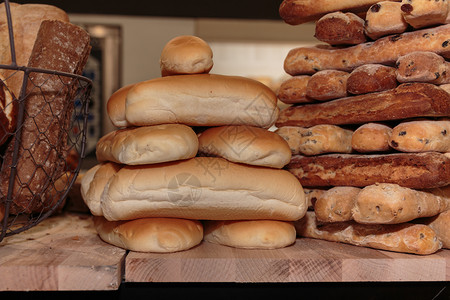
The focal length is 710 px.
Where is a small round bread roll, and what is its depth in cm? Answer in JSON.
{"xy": [151, 234], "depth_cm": 101.9}
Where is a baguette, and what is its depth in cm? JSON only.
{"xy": [373, 235], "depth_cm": 106.6}
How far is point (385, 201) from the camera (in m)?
1.00
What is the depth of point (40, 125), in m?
1.10
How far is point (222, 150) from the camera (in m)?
1.05
